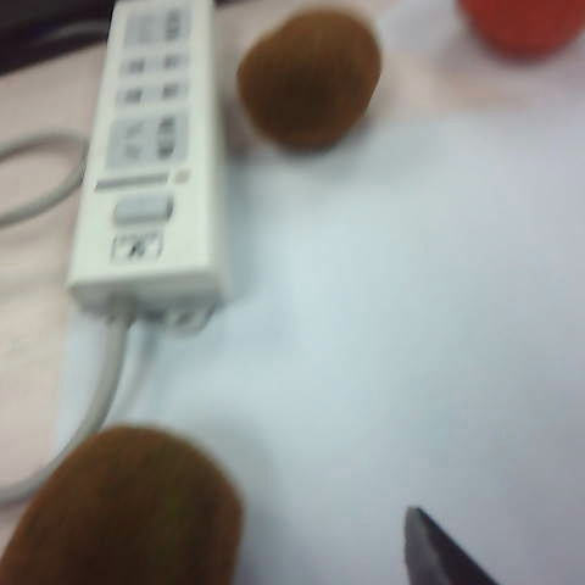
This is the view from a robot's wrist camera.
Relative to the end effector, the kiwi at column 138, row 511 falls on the left.
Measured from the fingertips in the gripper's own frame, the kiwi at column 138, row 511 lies 1.7 cm to the left, 3.1 cm down and 2.7 cm forward.
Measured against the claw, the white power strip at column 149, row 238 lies left.
